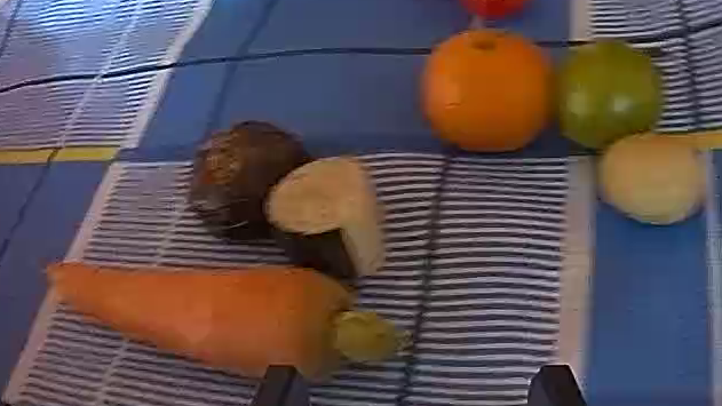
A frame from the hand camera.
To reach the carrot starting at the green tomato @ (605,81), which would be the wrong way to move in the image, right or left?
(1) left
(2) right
2
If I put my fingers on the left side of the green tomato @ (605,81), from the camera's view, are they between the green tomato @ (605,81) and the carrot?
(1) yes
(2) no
1
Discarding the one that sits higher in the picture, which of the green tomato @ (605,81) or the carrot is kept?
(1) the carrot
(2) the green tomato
1
